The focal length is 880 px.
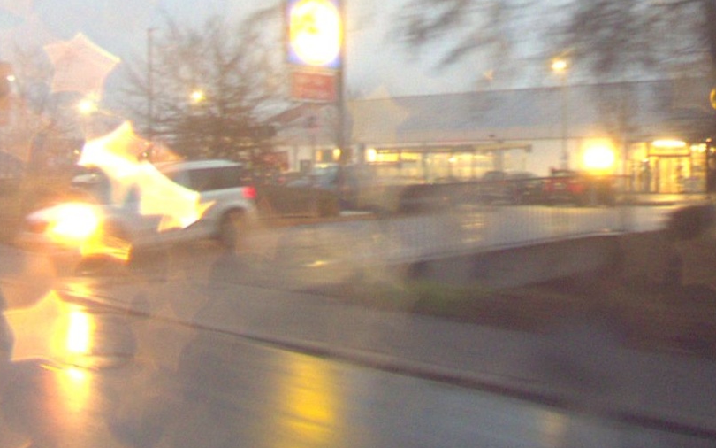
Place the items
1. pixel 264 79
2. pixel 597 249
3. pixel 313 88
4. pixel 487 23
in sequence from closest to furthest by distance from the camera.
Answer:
pixel 487 23 → pixel 597 249 → pixel 313 88 → pixel 264 79

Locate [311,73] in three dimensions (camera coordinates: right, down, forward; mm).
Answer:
(-1244, -3967, 23849)

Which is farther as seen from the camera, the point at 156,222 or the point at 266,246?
the point at 266,246

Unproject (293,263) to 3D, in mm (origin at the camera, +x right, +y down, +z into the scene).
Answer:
(-1061, 622, 14729)

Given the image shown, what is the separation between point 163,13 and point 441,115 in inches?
651

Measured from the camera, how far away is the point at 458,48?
13389mm

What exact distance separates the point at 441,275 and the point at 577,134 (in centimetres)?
4234

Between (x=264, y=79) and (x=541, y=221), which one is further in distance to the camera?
(x=264, y=79)

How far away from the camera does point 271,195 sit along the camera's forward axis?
82.8ft

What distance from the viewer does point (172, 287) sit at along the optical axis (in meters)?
13.0

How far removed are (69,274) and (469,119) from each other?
7.14 meters

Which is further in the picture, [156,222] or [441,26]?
[156,222]

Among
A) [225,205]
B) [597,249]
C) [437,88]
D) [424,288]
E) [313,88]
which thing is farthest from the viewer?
[313,88]

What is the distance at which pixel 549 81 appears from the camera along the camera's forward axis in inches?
560

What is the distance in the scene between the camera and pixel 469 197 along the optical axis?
500 inches

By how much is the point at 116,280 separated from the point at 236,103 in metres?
12.4

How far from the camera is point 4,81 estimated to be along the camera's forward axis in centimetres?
2176

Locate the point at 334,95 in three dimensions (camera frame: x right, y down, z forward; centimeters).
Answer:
(-65, -350, 2459)

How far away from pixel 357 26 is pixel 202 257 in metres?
6.70

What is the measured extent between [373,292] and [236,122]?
17136 millimetres

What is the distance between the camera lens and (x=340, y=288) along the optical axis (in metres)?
11.5

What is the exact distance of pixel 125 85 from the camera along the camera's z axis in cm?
2822

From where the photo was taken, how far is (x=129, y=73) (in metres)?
27.4
